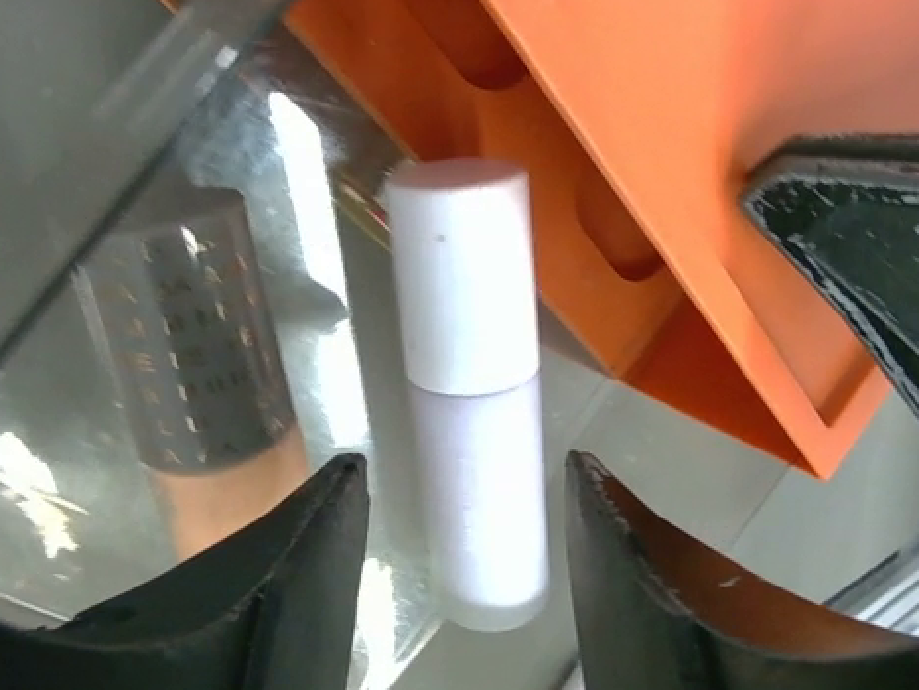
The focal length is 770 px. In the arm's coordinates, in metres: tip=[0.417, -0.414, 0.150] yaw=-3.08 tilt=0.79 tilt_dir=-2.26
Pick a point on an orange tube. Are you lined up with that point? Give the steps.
Orange tube: at (204, 359)
Going straight down, the gripper lands at: (434, 450)
Offset right in the picture ≈ -0.041 m
Offset up in the picture ≈ 0.024 m
Picture right, in the arm's axes = (cos(yaw), sin(yaw)) = (cos(-3.08), sin(-3.08)) = (-0.998, -0.062)
Picture up, in the arm's axes = (-sin(yaw), cos(yaw)) = (0.062, -0.998)
Move = offset right · picture right + offset up · picture up = -0.041 · (-0.998, -0.062) + 0.024 · (0.062, -0.998) = (0.042, -0.021) m
Goal = tip + move = (0.417, -0.414) + (0.042, -0.021) = (0.459, -0.435) m
Length of the move = √(0.042² + (-0.021)²) = 0.047 m
Lined up (within 0.02 m)? 0.047 ≥ 0.02, so no
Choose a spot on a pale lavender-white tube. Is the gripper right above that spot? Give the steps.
Pale lavender-white tube: at (464, 389)
Going straight down, the gripper lands at: (434, 450)
Offset right in the picture ≈ 0.006 m
Offset up in the picture ≈ 0.013 m
Picture right, in the arm's axes = (cos(yaw), sin(yaw)) = (cos(-3.08), sin(-3.08)) = (-0.998, -0.062)
Picture up, in the arm's axes = (-sin(yaw), cos(yaw)) = (0.062, -0.998)
Move = offset right · picture right + offset up · picture up = 0.006 · (-0.998, -0.062) + 0.013 · (0.062, -0.998) = (-0.005, -0.013) m
Goal = tip + move = (0.417, -0.414) + (-0.005, -0.013) = (0.412, -0.427) m
Length of the move = √((-0.005)² + (-0.013)²) = 0.014 m
Lined up (within 0.02 m)? 0.014 < 0.02, so yes
